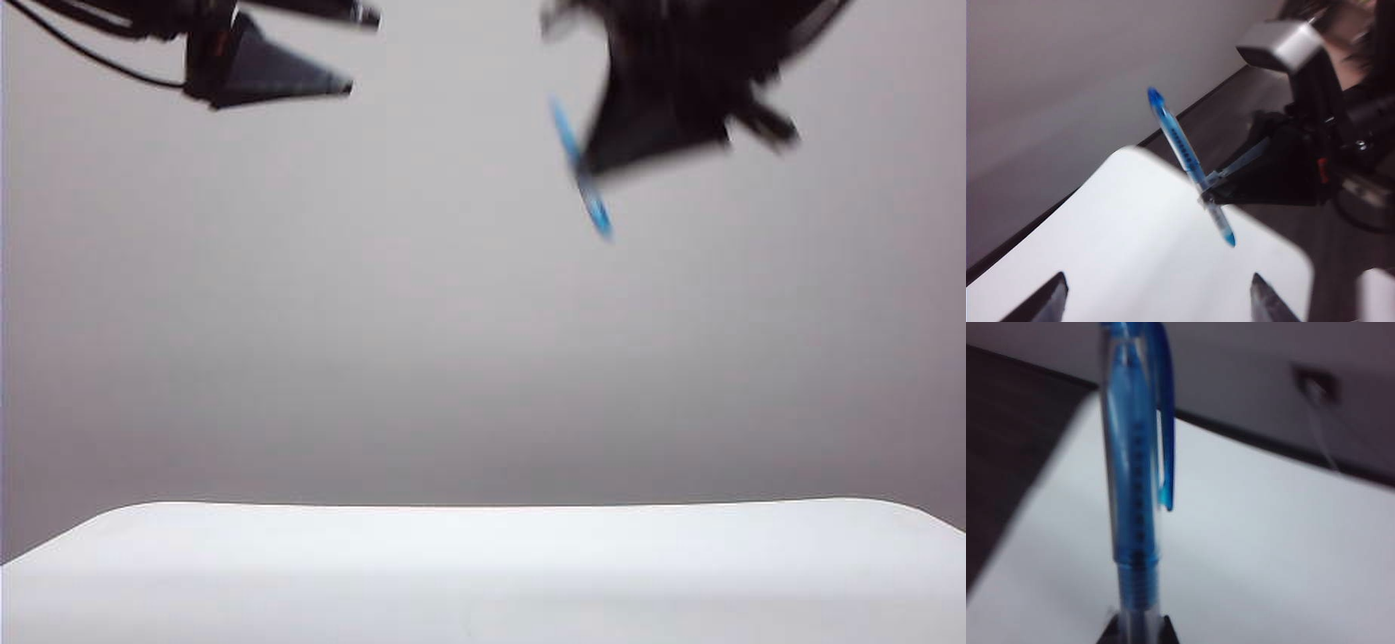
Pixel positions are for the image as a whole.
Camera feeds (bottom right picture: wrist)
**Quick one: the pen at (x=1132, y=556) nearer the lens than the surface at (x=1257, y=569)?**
Yes.

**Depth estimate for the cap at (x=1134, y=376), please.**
7.4 cm.

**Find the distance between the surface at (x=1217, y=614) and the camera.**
36.7 cm.

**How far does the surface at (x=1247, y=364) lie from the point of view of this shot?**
87.5 cm.

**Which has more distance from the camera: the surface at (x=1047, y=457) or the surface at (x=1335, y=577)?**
The surface at (x=1047, y=457).

